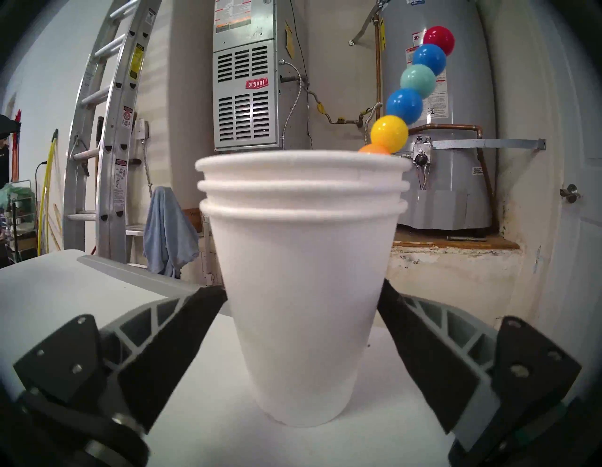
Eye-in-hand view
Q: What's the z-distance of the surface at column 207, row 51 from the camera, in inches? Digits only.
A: 55.2
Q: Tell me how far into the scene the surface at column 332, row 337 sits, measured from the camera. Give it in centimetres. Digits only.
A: 8.2
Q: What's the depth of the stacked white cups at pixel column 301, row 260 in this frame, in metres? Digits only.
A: 0.069
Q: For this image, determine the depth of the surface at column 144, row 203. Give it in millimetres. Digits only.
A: 1304
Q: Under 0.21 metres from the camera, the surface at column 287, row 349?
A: Yes.
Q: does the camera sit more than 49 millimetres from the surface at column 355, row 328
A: Yes.
